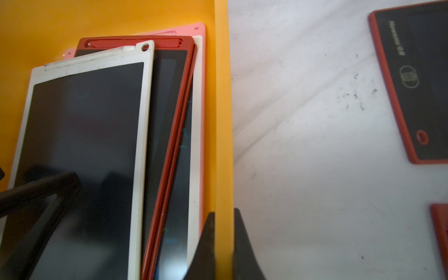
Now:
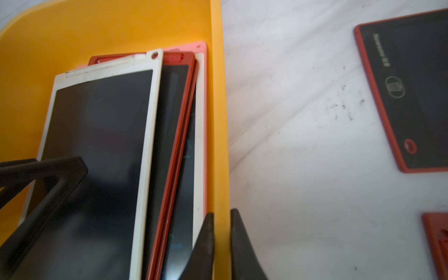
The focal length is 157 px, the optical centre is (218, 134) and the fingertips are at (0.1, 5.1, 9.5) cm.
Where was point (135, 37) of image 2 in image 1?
[128, 17]
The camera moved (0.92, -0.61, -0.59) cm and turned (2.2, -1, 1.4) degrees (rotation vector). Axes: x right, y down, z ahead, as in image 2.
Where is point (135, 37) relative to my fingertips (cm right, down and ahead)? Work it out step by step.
In image 1: (128, 17)
Lens distortion: small, but non-square pixels can throw off triangulation
Estimated depth ≈ 17.9 cm
Right of the camera ≈ -9.5 cm
Down from the camera ≈ -10.4 cm
Offset = (right, down, depth) - fingertips = (-9.5, -10.4, 17.9) - (0.1, 5.1, 9.5) = (-9.6, -15.5, 8.4) cm
Is that point where the fingertips would close? no
